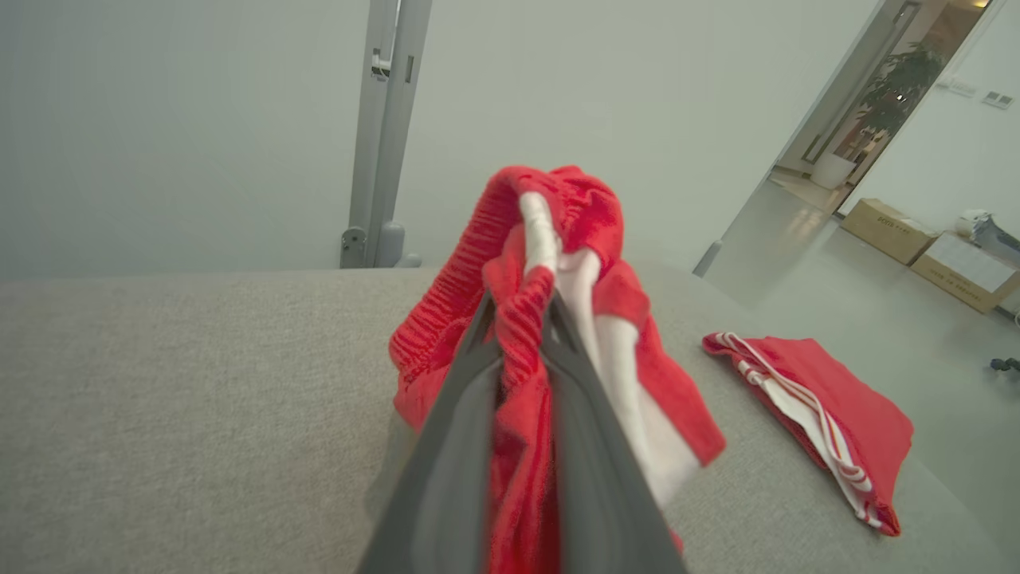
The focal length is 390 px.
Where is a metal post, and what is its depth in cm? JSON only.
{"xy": [383, 135], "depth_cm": 56.1}
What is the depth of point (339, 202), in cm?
58.4
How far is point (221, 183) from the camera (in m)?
0.49
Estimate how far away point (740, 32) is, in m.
0.73
